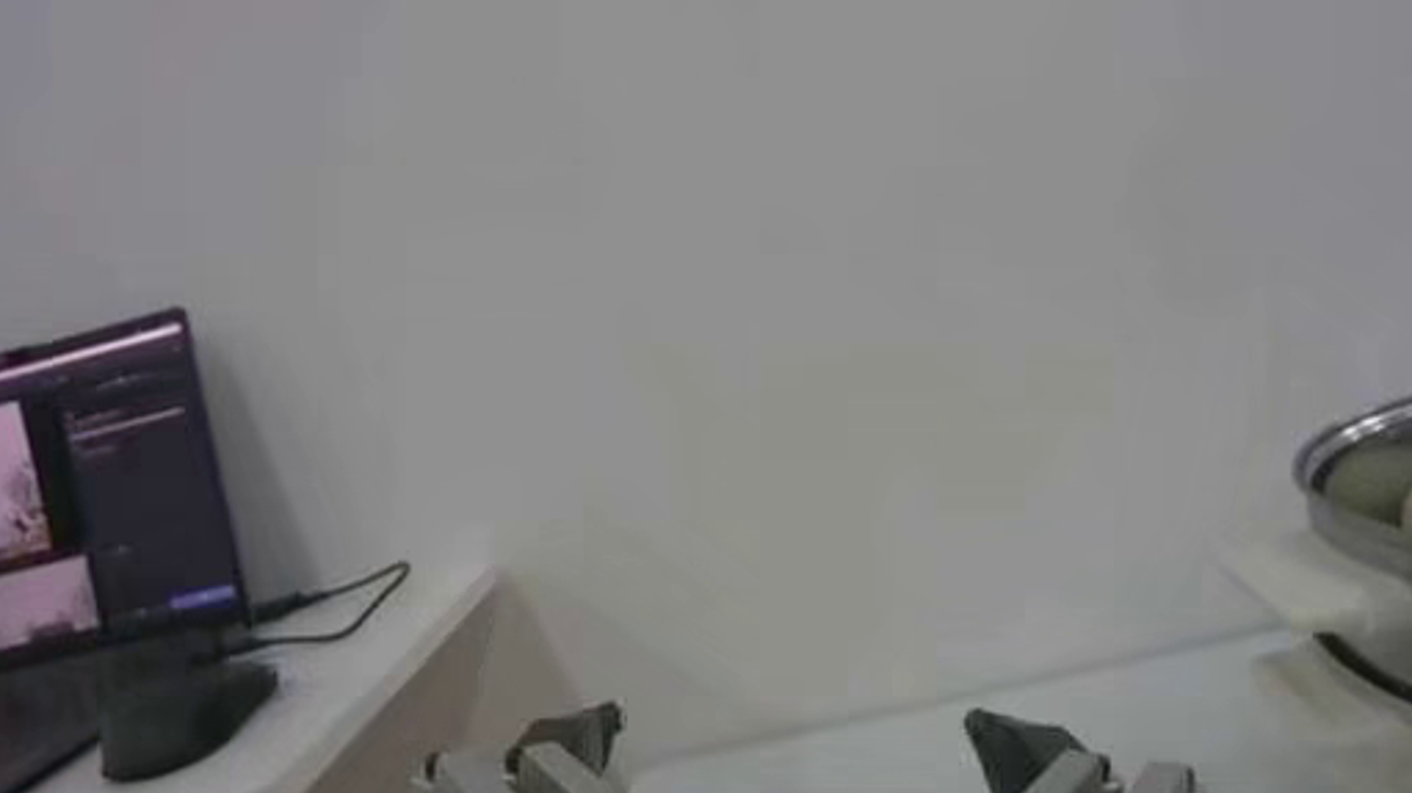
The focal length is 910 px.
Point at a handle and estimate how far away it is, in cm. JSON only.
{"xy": [1327, 595], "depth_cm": 37.0}
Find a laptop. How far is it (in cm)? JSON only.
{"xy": [56, 548], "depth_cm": 69.6}
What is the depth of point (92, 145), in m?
0.67
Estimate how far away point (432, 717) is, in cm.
77.3
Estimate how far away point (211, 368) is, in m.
0.71
